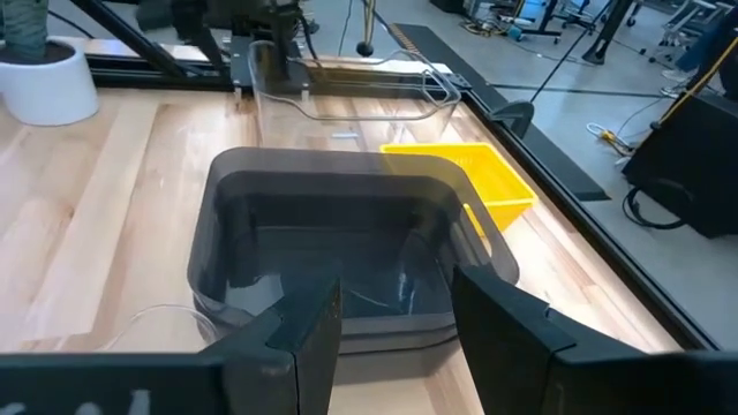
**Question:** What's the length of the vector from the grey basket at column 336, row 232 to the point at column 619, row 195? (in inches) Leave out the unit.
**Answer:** 91.6

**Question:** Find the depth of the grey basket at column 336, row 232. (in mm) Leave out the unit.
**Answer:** 353

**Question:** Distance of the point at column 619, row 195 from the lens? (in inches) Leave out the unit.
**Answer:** 84.2

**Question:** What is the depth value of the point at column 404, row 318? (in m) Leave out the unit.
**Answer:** 0.231

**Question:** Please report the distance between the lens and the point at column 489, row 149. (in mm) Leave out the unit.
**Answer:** 478

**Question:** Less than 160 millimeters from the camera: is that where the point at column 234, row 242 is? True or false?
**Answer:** False

